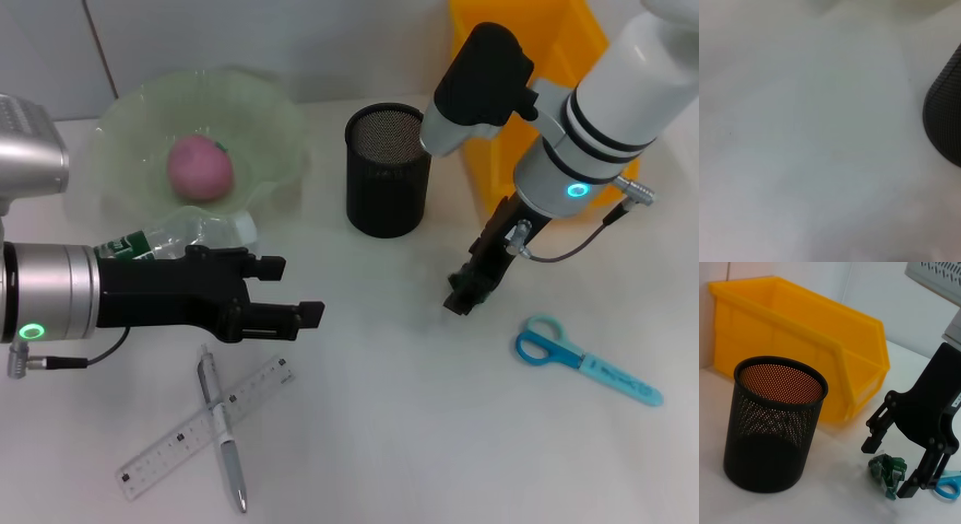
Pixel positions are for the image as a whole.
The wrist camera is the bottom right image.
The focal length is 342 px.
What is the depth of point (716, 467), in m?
0.331
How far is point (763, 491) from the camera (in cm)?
31.9
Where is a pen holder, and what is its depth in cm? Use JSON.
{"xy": [775, 423], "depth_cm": 28.4}
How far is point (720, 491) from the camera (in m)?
0.309
